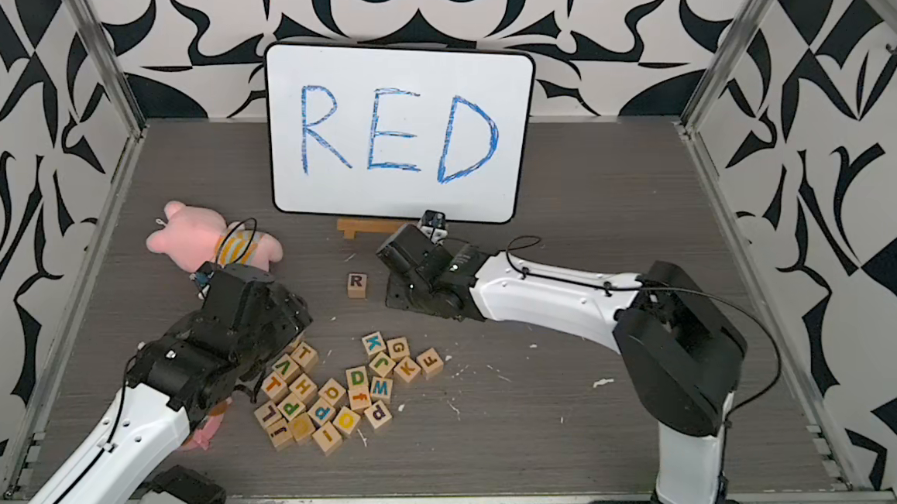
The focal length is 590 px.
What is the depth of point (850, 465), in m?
0.862
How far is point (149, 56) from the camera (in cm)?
113.4
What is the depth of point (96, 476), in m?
0.469
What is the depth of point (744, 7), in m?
1.056
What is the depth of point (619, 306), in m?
0.523
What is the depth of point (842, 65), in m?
0.870
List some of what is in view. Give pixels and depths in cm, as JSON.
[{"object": "whiteboard with RED writing", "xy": [356, 131], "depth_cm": 95.5}, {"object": "wooden block teal K", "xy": [373, 342], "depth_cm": 89.9}, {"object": "wooden block brown K", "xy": [407, 368], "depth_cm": 87.2}, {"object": "wooden block letter D", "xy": [358, 378], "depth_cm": 86.2}, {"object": "wooden block letter F", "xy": [430, 361], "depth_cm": 87.8}, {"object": "wooden block letter J", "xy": [381, 365], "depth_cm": 87.6}]
